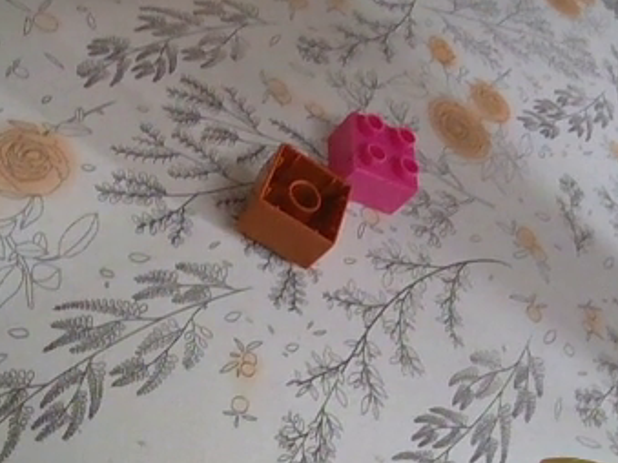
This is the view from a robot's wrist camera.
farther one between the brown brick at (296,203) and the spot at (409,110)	spot at (409,110)
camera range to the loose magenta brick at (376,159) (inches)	11
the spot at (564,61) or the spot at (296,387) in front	spot at (296,387)
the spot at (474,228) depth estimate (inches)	13
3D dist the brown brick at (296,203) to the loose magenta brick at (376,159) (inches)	2
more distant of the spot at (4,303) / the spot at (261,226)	spot at (261,226)
